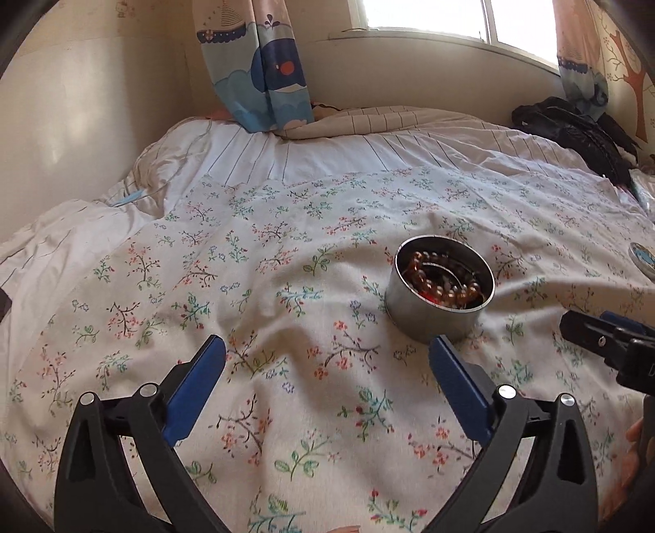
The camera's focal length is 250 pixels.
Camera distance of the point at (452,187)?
40.3 cm
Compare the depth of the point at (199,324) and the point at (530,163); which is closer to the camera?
the point at (199,324)
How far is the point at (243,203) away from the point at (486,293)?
38.2 cm
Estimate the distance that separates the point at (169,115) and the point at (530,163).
127.4 cm
